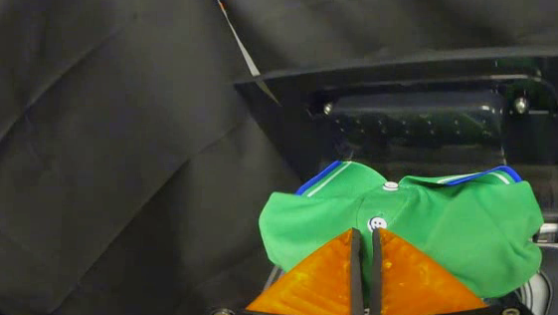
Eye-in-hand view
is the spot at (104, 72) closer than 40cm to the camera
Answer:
No.
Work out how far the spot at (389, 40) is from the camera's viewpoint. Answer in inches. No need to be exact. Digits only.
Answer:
25
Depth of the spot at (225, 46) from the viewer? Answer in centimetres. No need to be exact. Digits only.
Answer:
70
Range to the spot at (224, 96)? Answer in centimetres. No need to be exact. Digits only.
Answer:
74
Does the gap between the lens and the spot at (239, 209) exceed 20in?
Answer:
Yes.
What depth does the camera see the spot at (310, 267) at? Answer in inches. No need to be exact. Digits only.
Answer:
5
